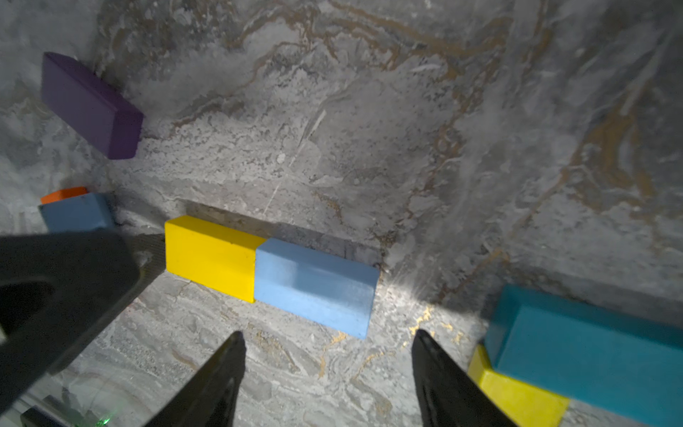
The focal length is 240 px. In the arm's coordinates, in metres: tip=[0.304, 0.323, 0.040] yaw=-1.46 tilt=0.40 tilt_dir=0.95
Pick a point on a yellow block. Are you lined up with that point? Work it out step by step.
Yellow block: at (211, 254)
Going straight down, the gripper lands at: (343, 323)
Offset right in the image ≈ -0.071 m
Offset up in the image ≈ 0.022 m
Image right, in the arm's axes = (cos(yaw), sin(yaw)) = (cos(-1.46), sin(-1.46)) = (0.111, -0.994)
Image up, in the arm's axes = (-sin(yaw), cos(yaw)) = (0.994, 0.111)
Move = offset right * image right + offset up * image up = -0.071 * (0.111, -0.994) + 0.022 * (0.994, 0.111) = (0.014, 0.073) m
New position = tip + move = (0.304, 0.323) + (0.014, 0.073) = (0.318, 0.396) m
Length of the move = sqrt(0.014^2 + 0.073^2) = 0.074 m
Lined up (within 0.02 m)? 0.074 >= 0.02, so no
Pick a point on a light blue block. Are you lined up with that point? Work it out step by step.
Light blue block: at (314, 288)
Going straight down, the gripper lands at: (343, 323)
Offset right in the image ≈ -0.014 m
Offset up in the image ≈ 0.014 m
Image right, in the arm's axes = (cos(yaw), sin(yaw)) = (cos(-1.46), sin(-1.46)) = (0.111, -0.994)
Image up, in the arm's axes = (-sin(yaw), cos(yaw)) = (0.994, 0.111)
Move = offset right * image right + offset up * image up = -0.014 * (0.111, -0.994) + 0.014 * (0.994, 0.111) = (0.012, 0.015) m
New position = tip + move = (0.304, 0.323) + (0.012, 0.015) = (0.316, 0.338) m
Length of the move = sqrt(0.012^2 + 0.015^2) = 0.019 m
Lined up (within 0.02 m)? 0.019 < 0.02, so yes
